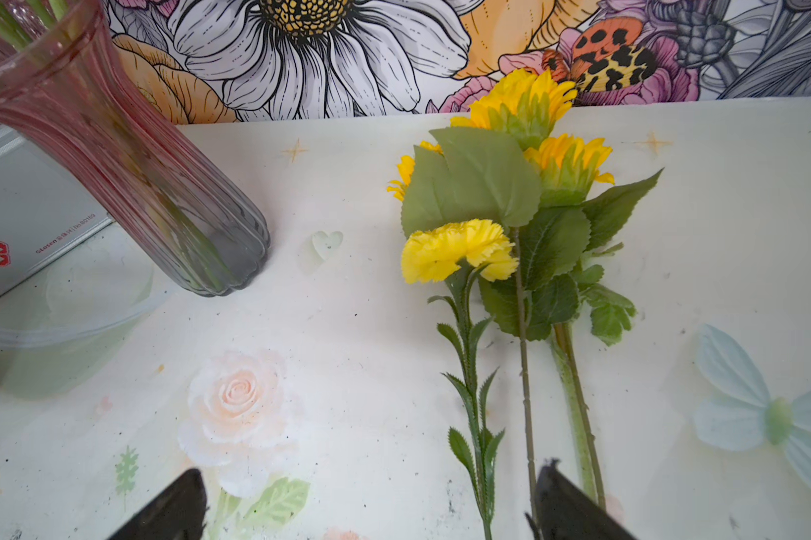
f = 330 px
Operator: From the camera's view, which side of the pink ribbed vase @ x=58, y=90 should I push, right or left, to slide it toward the thin green stem @ x=589, y=467?
Robot: left
Operator: If the picture were rotated 90 degrees to the right, would the thin green stem @ x=589, y=467 sit above or below the pink ribbed vase @ x=58, y=90?
Robot: below
